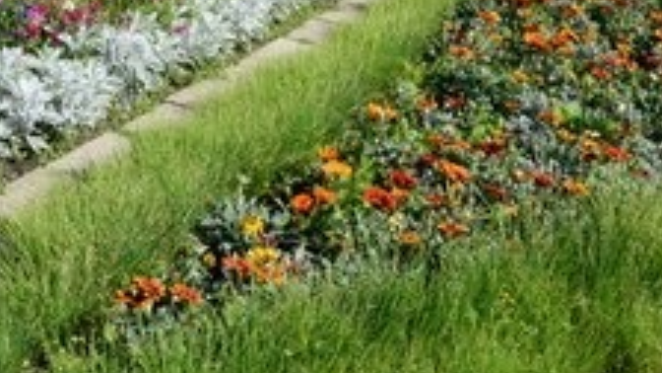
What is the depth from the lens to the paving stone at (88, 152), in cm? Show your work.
Edges: (52, 171), (124, 135)
Physical span across the view ≈ 30.1 cm
Span in pixels = √((124 − 52)² + (171 − 135)²) = 80 px
Focal length ≈ 1250 px
Distance from the camera = focal length × physical span / span in pixels = 1250 × 30.1 / 80 = 470.3 cm
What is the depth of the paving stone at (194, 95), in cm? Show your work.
Edges: (173, 105), (225, 79)
Physical span across the view ≈ 25.3 cm
Span in pixels = √((225 − 173)² + (105 − 79)²) = 58 px
Distance from the camera = focal length × physical span / span in pixels = 1250 × 25.3 / 58 = 545.3 cm
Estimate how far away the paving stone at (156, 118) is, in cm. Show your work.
Edges: (123, 132), (185, 105)
Physical span across the view ≈ 27.4 cm
Span in pixels = √((185 − 123)² + (132 − 105)²) = 68 px
Distance from the camera = focal length × physical span / span in pixels = 1250 × 27.4 / 68 = 503.7 cm
